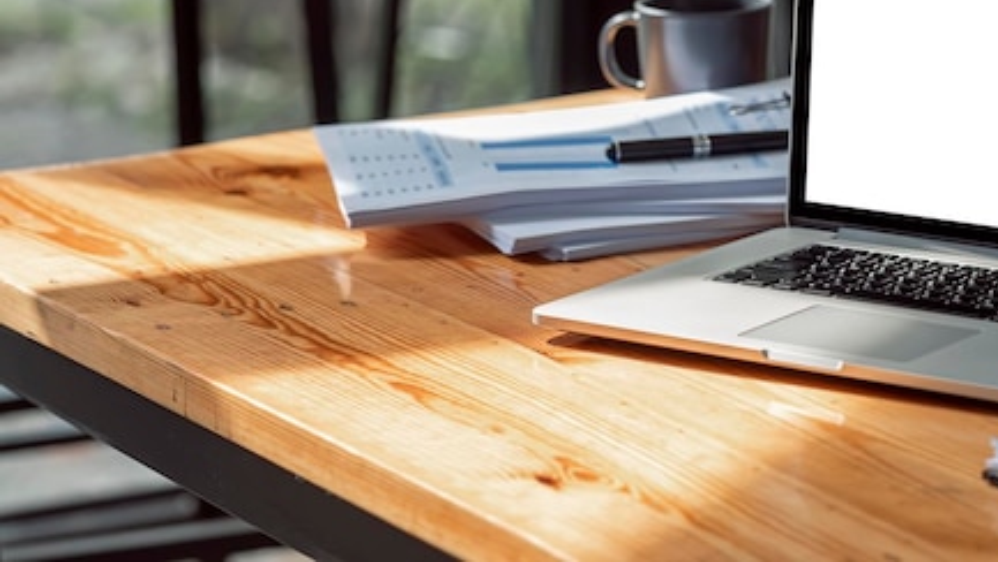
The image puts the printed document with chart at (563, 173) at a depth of 2.2 meters.
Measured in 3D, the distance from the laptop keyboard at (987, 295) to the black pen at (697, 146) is 0.3 meters.
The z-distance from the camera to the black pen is 2.2 meters.
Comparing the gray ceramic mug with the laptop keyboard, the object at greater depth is the gray ceramic mug.
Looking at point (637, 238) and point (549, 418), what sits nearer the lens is point (549, 418).
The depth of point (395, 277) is 2.1 meters.
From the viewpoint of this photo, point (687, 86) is 2.4 meters away.
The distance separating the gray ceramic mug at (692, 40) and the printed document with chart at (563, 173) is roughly 0.2 meters.
